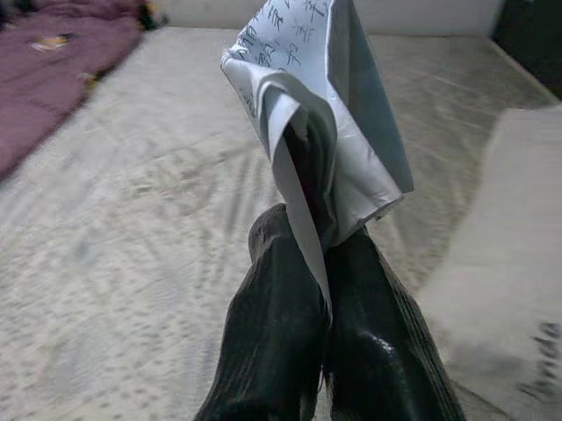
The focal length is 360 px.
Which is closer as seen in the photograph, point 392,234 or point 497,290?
point 497,290

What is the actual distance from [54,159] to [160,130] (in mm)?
216

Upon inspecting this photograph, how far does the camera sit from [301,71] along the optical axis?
0.085 meters

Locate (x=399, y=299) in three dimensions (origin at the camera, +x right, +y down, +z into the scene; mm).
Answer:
(21, 16, 61)

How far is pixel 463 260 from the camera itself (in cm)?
42.8

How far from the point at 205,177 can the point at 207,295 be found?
0.850 feet

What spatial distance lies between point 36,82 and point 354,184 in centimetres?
109.7

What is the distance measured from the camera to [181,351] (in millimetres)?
437

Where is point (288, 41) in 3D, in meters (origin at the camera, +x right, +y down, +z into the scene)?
(0.002, -0.041, 0.089)

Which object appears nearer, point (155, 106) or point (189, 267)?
point (189, 267)

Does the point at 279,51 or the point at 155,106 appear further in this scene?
the point at 155,106

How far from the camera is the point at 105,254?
1.787 ft

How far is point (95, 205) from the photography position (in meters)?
0.624

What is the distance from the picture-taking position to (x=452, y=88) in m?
0.959

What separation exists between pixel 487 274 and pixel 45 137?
0.863 meters

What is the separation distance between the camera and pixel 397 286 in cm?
6.4

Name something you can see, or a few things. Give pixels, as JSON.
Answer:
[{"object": "crumpled white paper", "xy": [320, 115]}]

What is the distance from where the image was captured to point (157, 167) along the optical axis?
2.295 feet
